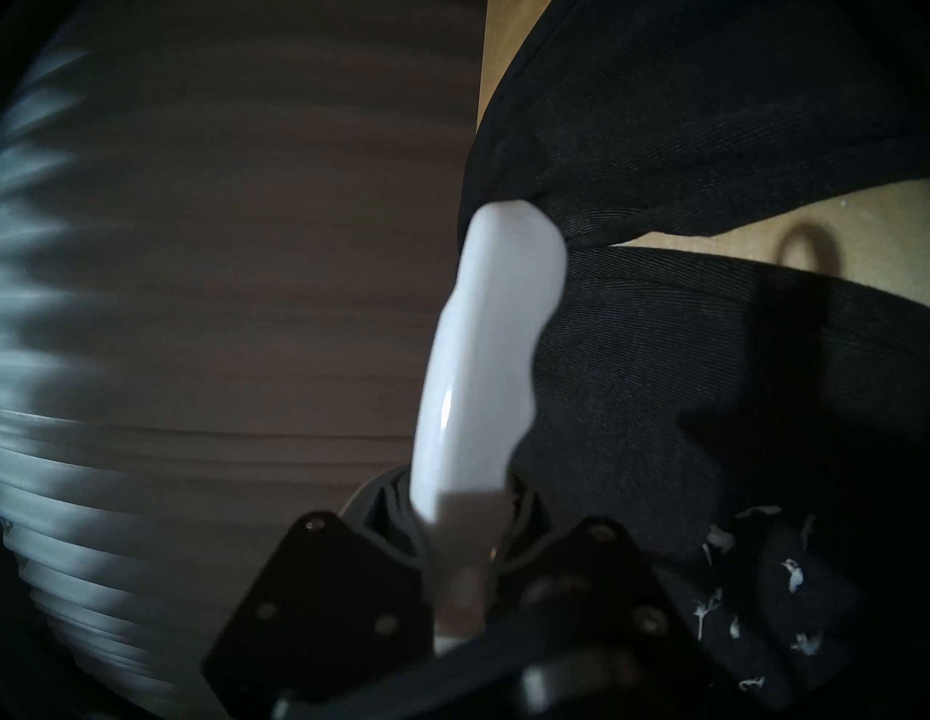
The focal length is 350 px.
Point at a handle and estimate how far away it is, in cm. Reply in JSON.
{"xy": [482, 352], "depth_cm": 8.2}
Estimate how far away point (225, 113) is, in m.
0.843
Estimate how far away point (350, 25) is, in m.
0.848
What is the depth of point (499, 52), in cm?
36.6
